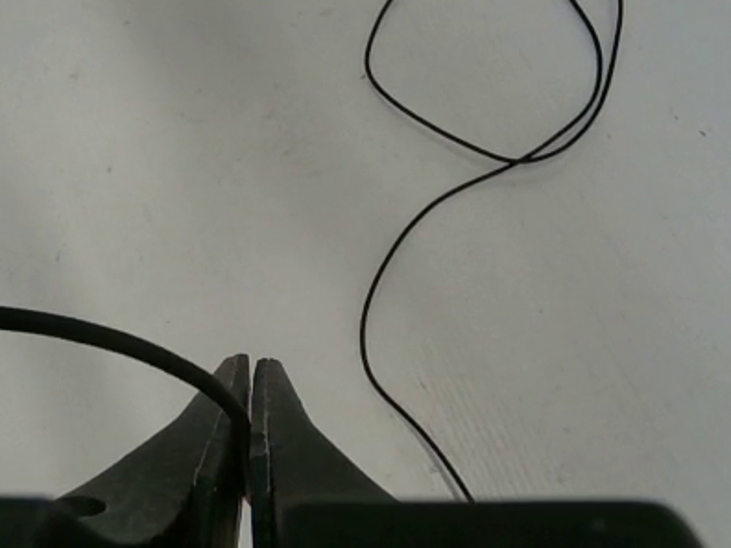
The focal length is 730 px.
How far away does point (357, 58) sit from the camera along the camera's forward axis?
408mm

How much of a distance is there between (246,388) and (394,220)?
0.258 meters

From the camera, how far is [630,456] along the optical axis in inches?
13.46

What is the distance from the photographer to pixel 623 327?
359 millimetres

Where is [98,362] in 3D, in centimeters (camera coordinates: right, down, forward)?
(-13.8, 4.6, 36.1)

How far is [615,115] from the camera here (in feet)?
1.286

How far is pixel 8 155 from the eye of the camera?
0.398 meters

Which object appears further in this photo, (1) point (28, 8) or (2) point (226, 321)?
(1) point (28, 8)

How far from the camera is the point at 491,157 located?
38.4 cm

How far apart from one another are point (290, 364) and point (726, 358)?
205mm

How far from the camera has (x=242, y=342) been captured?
0.362 metres

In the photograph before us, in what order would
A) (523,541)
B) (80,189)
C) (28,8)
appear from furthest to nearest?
(28,8), (80,189), (523,541)

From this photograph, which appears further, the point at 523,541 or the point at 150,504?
the point at 150,504

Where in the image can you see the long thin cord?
(366, 314)

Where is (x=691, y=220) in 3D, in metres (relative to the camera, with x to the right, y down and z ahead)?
(0.159, -0.026, 0.374)

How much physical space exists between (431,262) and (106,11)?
0.248 metres

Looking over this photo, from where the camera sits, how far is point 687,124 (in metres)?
0.389

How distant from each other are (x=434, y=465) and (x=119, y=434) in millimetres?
156
